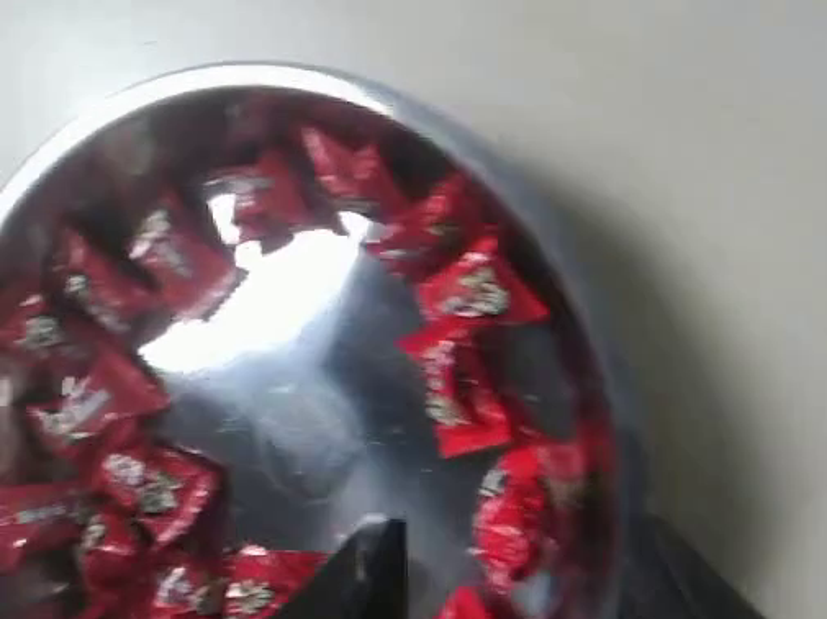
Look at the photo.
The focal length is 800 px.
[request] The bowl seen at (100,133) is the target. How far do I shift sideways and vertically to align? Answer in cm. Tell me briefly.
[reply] 12.5 cm left and 5.0 cm up.
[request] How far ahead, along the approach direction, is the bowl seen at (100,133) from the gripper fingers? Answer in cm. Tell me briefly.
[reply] 15.5 cm or so.
